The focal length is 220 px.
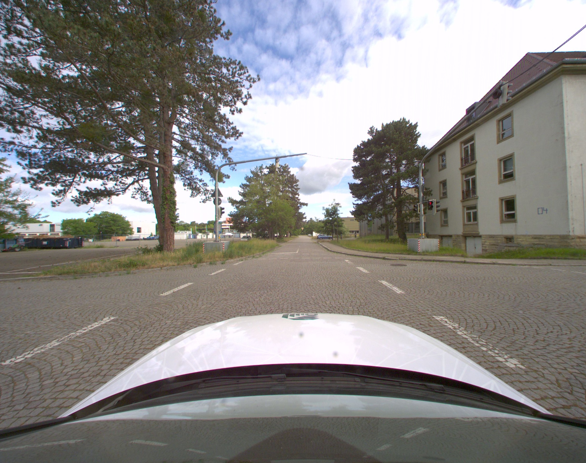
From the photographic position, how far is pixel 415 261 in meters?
11.7

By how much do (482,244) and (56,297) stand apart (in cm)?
2969

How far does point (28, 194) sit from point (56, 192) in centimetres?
1708

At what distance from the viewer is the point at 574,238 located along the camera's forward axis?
14.2m

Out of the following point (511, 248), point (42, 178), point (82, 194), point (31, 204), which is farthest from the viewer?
point (31, 204)

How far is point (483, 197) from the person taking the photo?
2110 centimetres

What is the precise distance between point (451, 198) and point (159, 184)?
97.9 ft

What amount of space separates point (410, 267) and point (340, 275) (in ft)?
12.2

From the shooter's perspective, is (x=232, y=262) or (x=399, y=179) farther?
(x=399, y=179)

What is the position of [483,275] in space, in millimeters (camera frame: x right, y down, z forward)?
(6174, 1479, 7279)

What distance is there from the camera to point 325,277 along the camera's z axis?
24.3ft

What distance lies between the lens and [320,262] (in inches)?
449

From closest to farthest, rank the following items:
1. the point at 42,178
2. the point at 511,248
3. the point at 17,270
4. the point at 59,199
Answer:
the point at 17,270
the point at 42,178
the point at 59,199
the point at 511,248

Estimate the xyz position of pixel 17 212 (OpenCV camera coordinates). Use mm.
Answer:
(-29456, -1871, 23117)

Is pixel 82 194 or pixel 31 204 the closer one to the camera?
pixel 82 194

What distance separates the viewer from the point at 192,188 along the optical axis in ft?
71.1

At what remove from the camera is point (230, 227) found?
51.5 m

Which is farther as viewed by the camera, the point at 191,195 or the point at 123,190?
the point at 191,195

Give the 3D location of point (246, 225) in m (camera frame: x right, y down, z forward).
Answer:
(-11.61, -1.19, 50.59)

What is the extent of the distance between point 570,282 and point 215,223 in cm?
1641

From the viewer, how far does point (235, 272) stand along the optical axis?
8831 mm

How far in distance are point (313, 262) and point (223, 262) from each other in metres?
5.08

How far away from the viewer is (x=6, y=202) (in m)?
22.2
